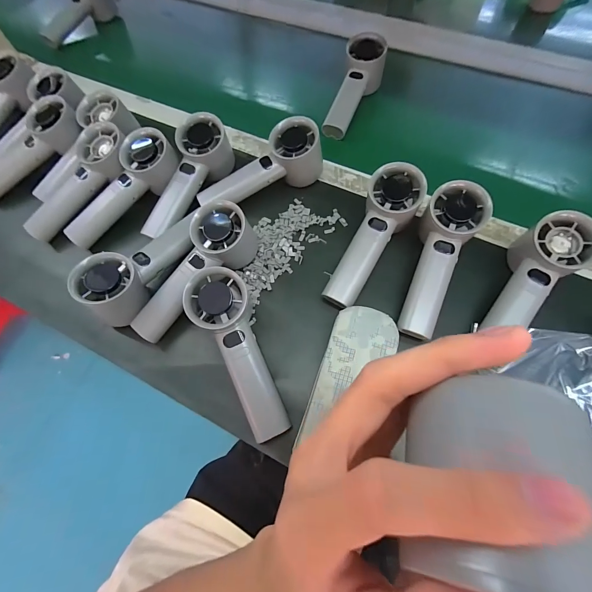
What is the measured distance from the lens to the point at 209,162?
0.36 m

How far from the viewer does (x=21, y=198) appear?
1.342 feet

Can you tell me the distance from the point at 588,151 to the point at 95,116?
1.03 metres

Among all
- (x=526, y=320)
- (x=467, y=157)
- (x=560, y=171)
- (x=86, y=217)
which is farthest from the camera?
(x=467, y=157)

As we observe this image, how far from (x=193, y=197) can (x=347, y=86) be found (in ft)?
0.91

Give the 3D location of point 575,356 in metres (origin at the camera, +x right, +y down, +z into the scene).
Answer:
(0.267, 0.058, 0.293)

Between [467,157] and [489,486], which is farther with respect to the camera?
[467,157]

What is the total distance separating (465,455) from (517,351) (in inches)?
1.50

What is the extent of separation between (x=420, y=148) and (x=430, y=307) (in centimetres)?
97.9

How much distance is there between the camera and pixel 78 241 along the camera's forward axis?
0.35 metres

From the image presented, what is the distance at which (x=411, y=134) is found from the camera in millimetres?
1058

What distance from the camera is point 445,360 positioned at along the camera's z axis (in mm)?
105

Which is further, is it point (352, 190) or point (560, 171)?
point (560, 171)

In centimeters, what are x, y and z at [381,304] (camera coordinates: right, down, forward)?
(9.2, 0.9, 32.9)

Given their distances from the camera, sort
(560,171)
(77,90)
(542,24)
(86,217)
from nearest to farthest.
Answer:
(86,217), (77,90), (542,24), (560,171)

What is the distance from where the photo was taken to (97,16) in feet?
1.89

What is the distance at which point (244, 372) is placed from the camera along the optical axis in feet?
0.90

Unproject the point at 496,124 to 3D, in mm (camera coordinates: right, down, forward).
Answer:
(575, -491, 877)

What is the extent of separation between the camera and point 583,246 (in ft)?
0.93

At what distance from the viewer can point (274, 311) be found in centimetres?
33.1

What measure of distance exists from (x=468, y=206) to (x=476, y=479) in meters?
0.29

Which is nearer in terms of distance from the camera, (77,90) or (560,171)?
(77,90)

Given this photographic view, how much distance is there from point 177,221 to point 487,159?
97.9cm
